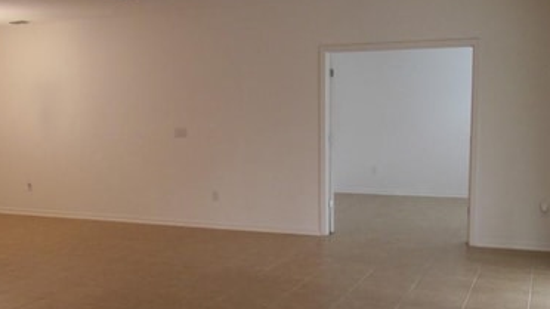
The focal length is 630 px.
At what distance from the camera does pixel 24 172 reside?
8594 millimetres

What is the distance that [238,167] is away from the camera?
7.33 meters

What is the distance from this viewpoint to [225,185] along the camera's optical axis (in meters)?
7.42

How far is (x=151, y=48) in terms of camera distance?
25.0 feet

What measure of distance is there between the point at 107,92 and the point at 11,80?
160cm

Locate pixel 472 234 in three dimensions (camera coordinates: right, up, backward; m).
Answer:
(1.97, -0.80, -6.43)

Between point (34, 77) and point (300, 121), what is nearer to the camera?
point (300, 121)

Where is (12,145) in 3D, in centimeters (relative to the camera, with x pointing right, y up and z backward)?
(-363, 12, -863)

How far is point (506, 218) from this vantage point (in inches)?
249

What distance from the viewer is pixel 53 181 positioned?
331 inches

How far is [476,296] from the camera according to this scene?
475 centimetres

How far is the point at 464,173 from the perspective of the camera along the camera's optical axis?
9473 mm

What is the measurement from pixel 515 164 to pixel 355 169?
13.3ft

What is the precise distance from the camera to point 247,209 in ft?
24.0

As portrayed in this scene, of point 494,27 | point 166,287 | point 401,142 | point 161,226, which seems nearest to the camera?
point 166,287

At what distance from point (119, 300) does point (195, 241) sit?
2.10 metres

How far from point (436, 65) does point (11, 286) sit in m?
6.83

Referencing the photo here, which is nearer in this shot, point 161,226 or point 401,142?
point 161,226

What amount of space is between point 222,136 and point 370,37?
2024 mm

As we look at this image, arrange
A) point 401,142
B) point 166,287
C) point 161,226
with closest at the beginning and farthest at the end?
point 166,287, point 161,226, point 401,142

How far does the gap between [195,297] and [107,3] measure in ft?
11.6

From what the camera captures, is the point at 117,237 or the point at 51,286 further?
the point at 117,237

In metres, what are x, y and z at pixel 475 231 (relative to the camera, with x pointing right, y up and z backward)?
(2.00, -0.77, -6.41)
